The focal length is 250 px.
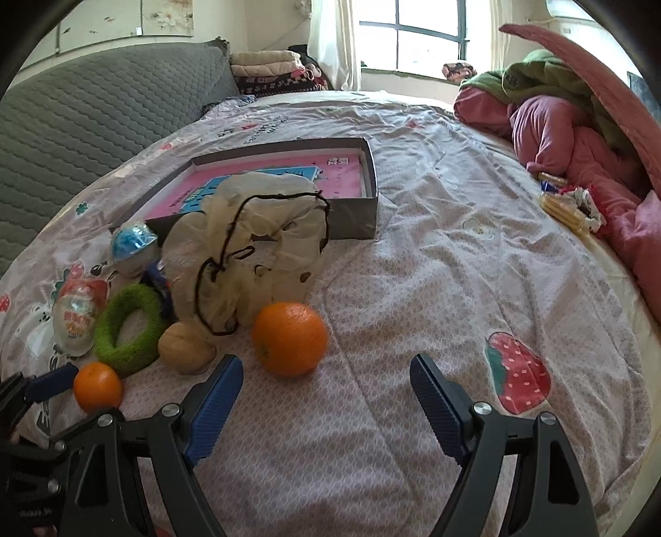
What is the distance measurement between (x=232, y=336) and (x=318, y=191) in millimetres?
105

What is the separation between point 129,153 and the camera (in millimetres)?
644

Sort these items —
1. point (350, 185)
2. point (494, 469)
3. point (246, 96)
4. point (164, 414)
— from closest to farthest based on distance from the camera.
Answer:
point (494, 469)
point (164, 414)
point (350, 185)
point (246, 96)

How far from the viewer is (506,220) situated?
0.233 meters

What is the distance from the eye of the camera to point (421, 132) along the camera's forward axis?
0.467 m

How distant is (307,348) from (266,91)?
2.064m

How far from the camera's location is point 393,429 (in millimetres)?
108

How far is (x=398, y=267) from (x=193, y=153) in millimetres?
531

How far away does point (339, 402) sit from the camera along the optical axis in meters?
0.120

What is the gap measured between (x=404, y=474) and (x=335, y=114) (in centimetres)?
77.2

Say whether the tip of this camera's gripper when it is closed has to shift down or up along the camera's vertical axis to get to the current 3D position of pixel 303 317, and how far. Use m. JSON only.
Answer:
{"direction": "up", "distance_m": 0.023}

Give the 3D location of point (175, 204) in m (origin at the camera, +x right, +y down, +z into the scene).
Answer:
(-0.210, -0.117, 0.291)

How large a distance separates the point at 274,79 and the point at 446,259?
1.990 metres

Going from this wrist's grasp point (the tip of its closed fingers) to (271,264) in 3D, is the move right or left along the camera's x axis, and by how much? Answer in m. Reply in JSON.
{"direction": "left", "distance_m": 0.035}

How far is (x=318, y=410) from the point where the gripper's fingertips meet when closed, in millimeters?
28

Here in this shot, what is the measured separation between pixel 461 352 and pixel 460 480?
92 millimetres

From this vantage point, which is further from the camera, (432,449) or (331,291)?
(331,291)

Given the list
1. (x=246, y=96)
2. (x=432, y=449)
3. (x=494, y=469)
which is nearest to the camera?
(x=494, y=469)

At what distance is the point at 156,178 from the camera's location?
37.2 cm

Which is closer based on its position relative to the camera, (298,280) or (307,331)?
(307,331)

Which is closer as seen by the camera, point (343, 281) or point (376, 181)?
point (343, 281)

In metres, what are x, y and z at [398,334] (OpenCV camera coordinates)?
(0.041, 0.026, 0.142)

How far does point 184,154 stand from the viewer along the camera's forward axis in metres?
0.451

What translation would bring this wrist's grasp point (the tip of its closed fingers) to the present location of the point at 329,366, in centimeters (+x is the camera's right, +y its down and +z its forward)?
(0.0, 0.5, 0.5)

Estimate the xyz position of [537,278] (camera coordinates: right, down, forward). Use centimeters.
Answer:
(18.1, -1.0, 16.5)

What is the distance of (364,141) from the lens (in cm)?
32.8

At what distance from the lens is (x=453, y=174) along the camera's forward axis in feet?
1.064
